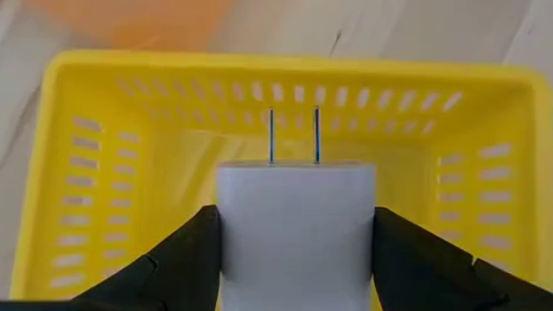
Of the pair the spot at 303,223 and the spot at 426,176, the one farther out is the spot at 426,176.
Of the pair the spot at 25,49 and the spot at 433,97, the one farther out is the spot at 25,49.
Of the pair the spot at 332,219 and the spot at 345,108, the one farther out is the spot at 345,108.
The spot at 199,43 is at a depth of 179 mm.
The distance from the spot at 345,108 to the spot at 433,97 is 29 mm.
